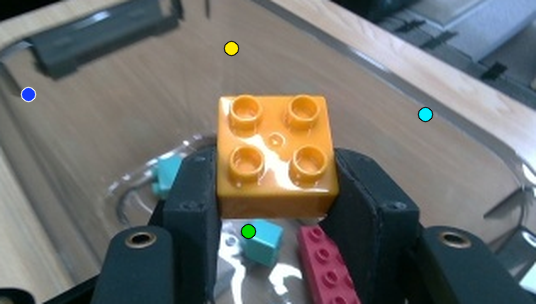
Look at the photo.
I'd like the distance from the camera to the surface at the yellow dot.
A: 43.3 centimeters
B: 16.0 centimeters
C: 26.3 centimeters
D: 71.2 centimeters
C

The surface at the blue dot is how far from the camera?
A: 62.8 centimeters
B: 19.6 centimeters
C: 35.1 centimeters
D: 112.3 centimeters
B

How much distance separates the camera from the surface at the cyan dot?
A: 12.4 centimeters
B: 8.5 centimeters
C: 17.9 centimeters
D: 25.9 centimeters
C

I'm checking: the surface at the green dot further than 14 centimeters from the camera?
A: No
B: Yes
B

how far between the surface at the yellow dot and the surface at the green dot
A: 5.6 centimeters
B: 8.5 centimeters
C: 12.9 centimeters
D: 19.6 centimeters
C

